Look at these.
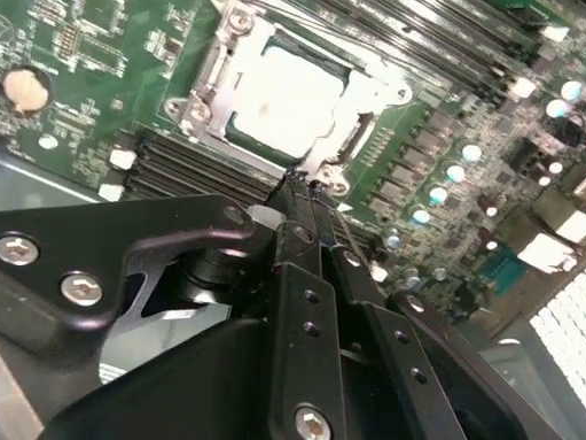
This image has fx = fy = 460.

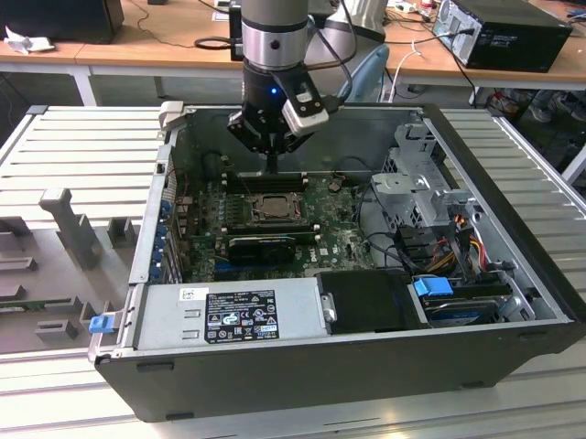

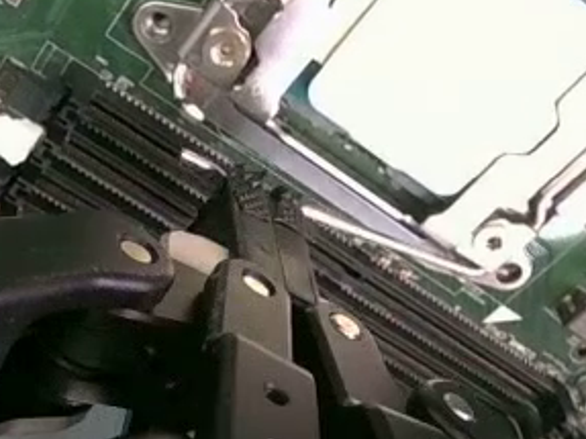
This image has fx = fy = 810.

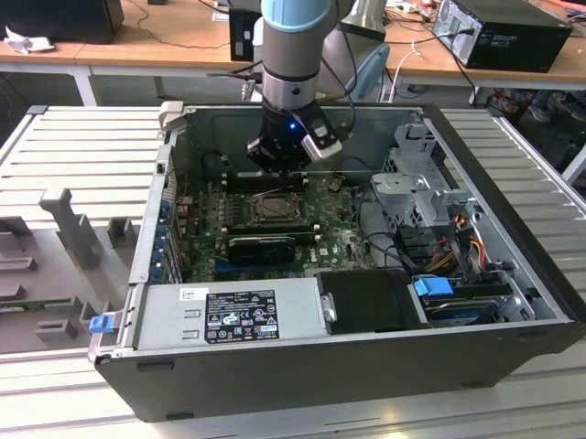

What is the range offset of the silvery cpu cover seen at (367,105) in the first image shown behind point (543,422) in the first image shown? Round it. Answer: 12 centimetres
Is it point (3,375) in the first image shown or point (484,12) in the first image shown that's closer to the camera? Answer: point (3,375) in the first image shown
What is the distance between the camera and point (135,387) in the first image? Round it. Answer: 6 centimetres
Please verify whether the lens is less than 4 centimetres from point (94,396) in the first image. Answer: no
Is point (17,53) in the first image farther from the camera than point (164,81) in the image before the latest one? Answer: yes
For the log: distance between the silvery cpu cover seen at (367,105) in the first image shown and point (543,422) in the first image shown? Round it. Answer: 16 centimetres
